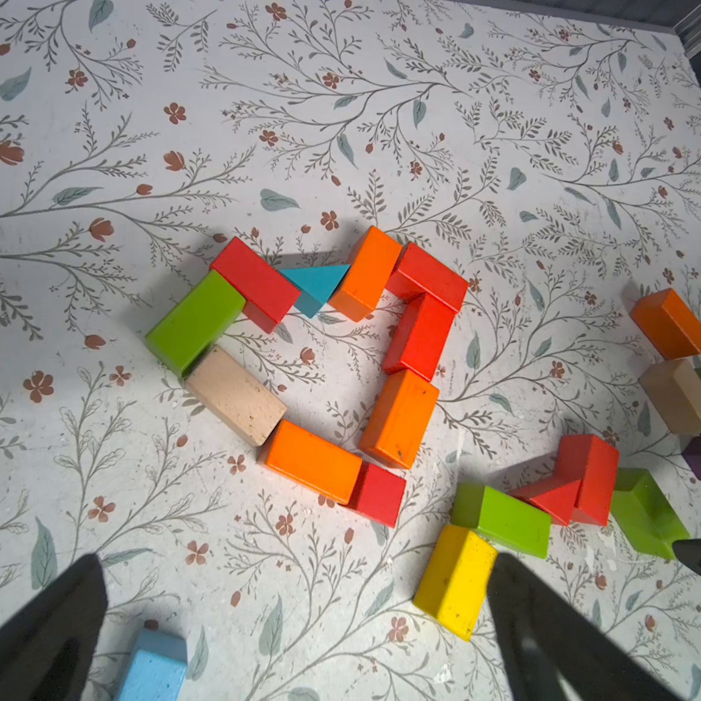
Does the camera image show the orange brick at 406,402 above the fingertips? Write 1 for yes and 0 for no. 1
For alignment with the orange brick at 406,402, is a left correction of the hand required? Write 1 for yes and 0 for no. 0
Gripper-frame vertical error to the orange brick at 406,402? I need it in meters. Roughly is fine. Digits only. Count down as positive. 0.07
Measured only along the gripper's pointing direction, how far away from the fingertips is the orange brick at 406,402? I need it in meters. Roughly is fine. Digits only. 0.17
